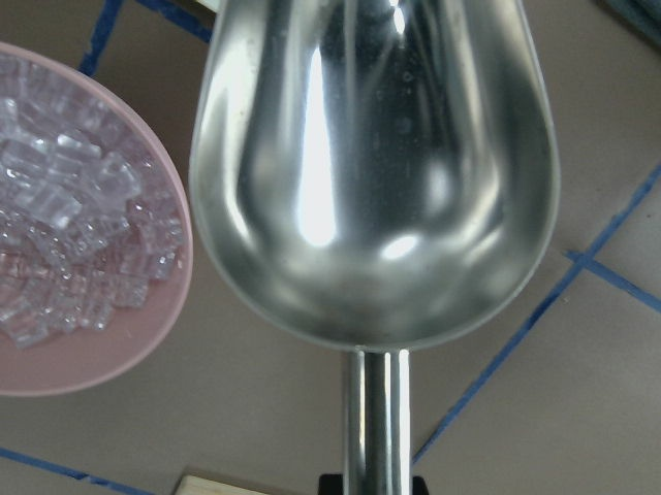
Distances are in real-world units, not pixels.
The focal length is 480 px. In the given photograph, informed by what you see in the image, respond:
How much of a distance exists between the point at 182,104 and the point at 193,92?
0.012 metres

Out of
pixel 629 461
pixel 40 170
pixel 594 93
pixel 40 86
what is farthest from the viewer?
pixel 629 461

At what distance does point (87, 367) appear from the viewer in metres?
0.296

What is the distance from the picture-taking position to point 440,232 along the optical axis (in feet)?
0.451

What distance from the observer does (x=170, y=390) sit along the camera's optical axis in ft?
1.342

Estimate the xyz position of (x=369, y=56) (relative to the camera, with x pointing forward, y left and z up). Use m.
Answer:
(0.157, -0.012, 0.062)

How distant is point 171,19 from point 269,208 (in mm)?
220

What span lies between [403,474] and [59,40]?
0.315m

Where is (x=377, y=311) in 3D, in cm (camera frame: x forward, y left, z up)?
(12.8, -1.2, -1.8)

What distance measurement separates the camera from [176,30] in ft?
0.978

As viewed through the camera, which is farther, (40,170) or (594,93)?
(594,93)

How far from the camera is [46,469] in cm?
42.9

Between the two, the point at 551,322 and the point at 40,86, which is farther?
the point at 551,322

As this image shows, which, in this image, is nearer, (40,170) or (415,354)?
(40,170)

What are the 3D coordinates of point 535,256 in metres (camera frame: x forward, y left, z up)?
(0.143, -0.061, -0.003)

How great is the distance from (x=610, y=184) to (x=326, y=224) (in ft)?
1.062

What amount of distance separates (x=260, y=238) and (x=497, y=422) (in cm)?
41.4

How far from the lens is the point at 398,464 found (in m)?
0.116

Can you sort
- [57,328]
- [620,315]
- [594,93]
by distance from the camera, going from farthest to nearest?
[620,315], [594,93], [57,328]

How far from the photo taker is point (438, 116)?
152 millimetres

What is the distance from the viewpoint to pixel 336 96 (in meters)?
0.152

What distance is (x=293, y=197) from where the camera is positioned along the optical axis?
0.459 ft

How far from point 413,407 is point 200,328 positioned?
0.209 m
